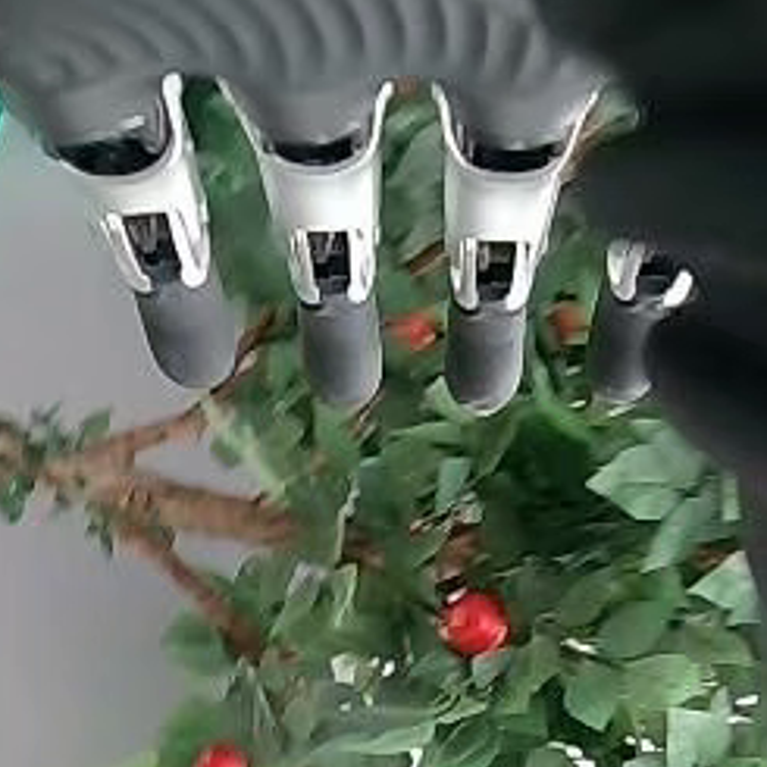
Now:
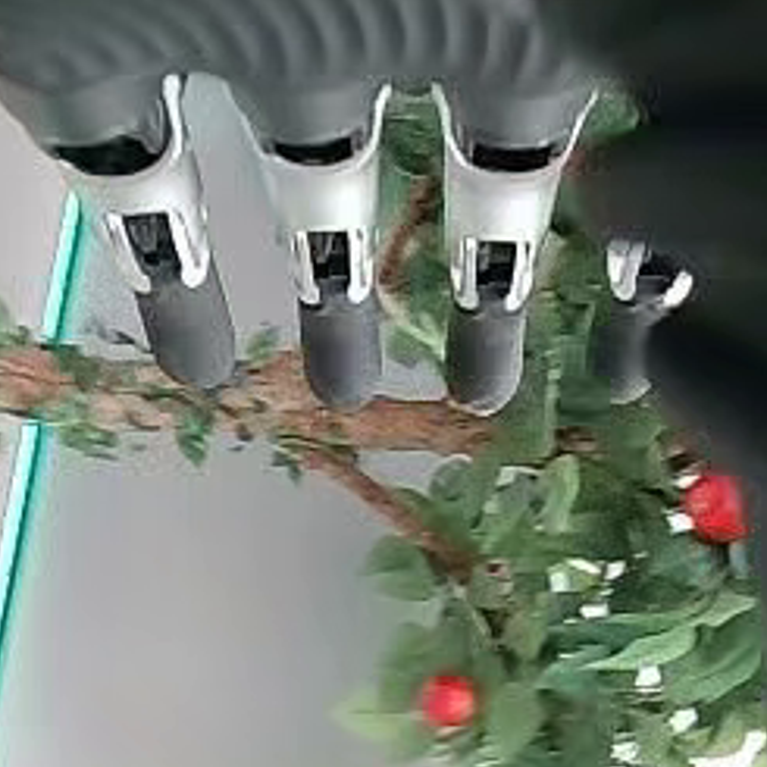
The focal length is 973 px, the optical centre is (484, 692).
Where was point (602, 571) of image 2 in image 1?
[377, 667]
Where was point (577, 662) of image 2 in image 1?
[341, 745]
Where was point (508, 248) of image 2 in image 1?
on the gripper
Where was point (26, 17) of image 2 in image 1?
on the gripper
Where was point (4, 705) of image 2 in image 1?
out of view
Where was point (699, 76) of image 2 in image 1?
on the gripper
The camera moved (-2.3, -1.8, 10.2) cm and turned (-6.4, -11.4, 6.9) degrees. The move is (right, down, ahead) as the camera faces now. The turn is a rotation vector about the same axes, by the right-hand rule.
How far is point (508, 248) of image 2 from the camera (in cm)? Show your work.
Same point in image 1: it moves with the camera, so can't triangulate
Depth by eye ≈ 17.1 cm
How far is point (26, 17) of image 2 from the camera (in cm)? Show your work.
Same point in image 1: it moves with the camera, so can't triangulate
Depth by eye ≈ 11.3 cm
